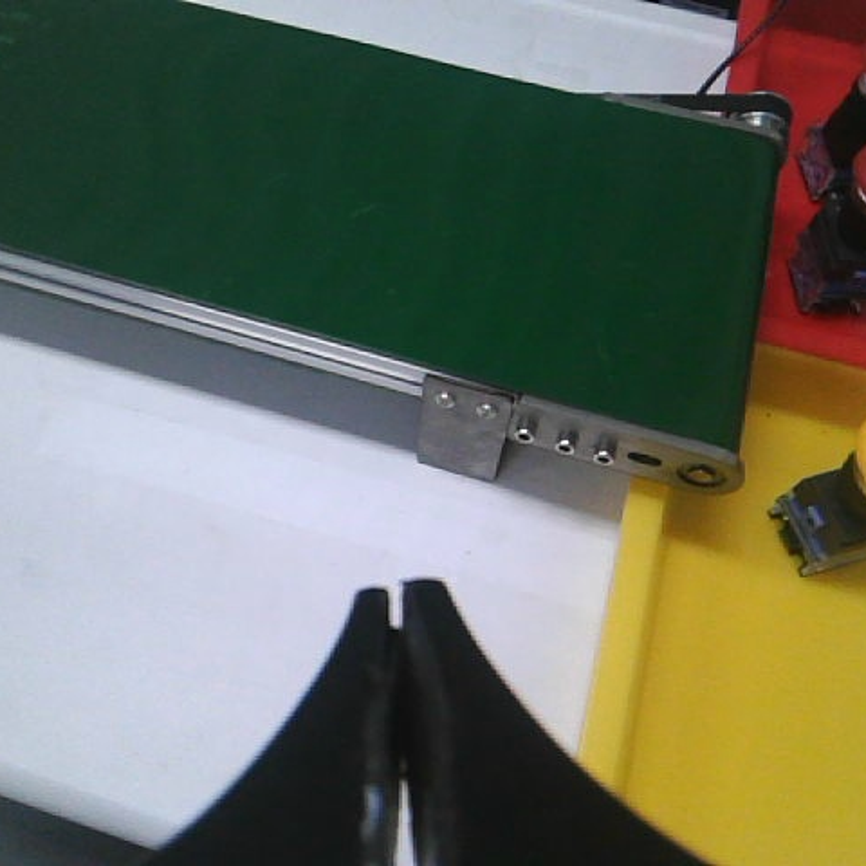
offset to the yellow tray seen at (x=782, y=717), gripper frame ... Right: 5 in, down: 6 in, forward: 7 in
